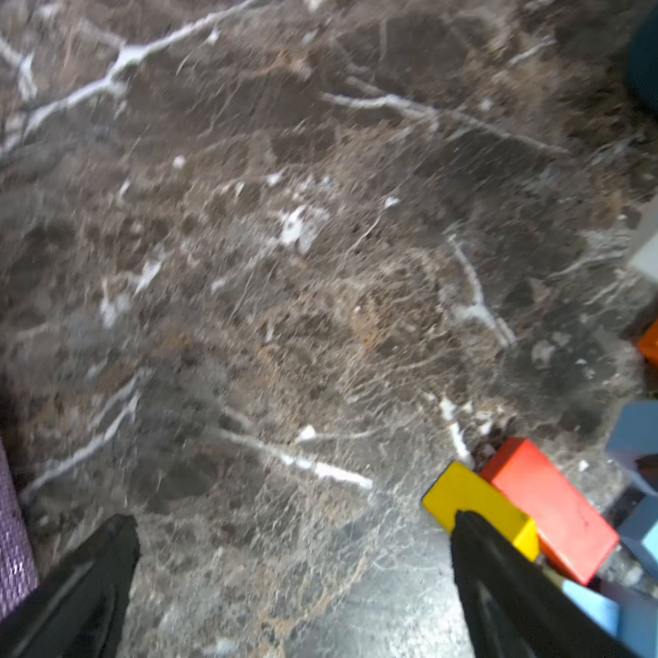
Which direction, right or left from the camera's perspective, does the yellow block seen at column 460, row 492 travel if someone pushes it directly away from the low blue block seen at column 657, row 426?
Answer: left
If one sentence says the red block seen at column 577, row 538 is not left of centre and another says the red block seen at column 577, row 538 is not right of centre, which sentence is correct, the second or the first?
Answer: the first
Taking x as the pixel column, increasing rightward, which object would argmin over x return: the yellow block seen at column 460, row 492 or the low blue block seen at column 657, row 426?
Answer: the yellow block
